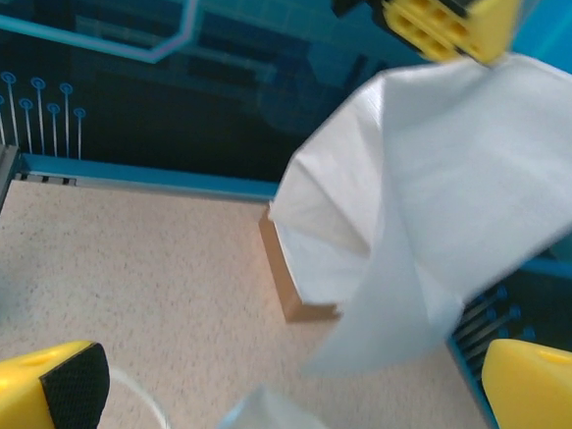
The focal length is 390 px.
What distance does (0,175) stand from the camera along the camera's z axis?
0.584 m

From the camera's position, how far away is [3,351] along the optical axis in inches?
16.82

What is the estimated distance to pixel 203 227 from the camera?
0.661 metres

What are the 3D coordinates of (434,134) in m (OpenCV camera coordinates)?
(0.087, -0.047, 0.225)

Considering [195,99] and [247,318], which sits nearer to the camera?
[247,318]

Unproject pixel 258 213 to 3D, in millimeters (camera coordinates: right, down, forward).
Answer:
(-52, -2, 736)

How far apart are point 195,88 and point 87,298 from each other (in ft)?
1.183

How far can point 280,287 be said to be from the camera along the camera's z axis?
61.7 centimetres

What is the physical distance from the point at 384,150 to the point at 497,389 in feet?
0.461

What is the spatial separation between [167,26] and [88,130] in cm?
22.6

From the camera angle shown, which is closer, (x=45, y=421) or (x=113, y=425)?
(x=45, y=421)

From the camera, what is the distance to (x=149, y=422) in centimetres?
43.2

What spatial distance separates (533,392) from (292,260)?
0.533m

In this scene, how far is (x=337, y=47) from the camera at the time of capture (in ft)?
2.074

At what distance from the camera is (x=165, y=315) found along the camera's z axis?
52.7cm

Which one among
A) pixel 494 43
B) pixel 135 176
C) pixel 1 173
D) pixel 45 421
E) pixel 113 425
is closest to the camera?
pixel 45 421

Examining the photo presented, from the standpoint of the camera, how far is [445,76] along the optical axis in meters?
0.200

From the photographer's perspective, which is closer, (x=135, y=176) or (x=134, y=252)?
(x=134, y=252)

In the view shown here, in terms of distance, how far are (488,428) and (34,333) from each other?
2.160 ft

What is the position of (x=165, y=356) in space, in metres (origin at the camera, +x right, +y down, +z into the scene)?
(-0.154, 0.182, 0.489)

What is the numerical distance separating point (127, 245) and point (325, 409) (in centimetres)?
37.1

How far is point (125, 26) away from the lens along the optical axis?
0.536 m

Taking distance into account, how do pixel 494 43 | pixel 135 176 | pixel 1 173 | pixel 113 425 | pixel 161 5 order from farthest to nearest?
pixel 135 176
pixel 1 173
pixel 161 5
pixel 113 425
pixel 494 43
